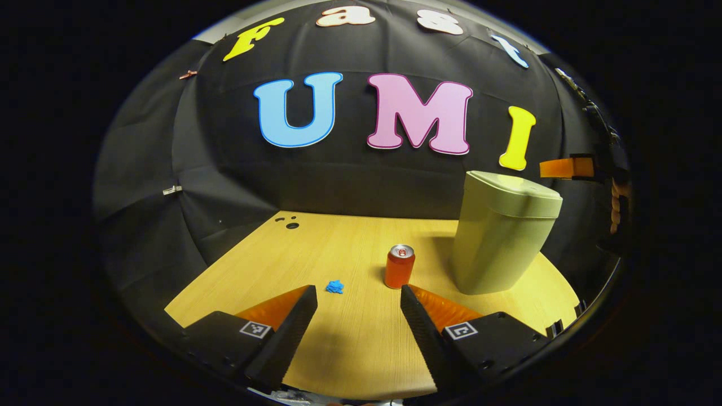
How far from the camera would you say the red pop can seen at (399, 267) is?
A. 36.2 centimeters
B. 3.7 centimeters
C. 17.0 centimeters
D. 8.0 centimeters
A
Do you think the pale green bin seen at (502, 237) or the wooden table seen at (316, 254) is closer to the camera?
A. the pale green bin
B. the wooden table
A
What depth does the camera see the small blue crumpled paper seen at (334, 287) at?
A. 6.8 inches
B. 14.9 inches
B
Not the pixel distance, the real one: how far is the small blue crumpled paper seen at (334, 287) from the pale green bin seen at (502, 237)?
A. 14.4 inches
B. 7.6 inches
A
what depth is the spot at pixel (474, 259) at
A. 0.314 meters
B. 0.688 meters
A
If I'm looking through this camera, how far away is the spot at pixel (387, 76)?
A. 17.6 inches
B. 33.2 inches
A
